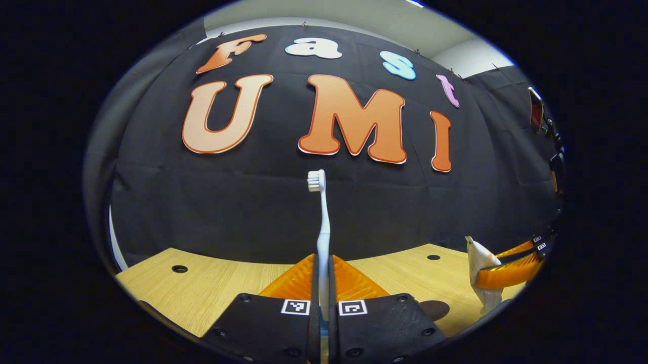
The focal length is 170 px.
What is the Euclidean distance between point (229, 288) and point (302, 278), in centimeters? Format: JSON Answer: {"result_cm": 38.0}
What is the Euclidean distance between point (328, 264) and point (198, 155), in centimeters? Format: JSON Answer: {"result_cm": 52.4}
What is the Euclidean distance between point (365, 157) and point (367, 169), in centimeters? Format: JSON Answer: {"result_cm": 4.5}
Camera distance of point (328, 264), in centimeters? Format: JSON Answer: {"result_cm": 11.5}
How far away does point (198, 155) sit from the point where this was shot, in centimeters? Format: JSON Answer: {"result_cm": 39.7}
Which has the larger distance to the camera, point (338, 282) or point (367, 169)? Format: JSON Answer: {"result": "point (367, 169)"}
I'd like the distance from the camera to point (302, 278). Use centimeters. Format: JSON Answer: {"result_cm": 9.0}
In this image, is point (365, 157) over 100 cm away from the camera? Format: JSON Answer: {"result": false}
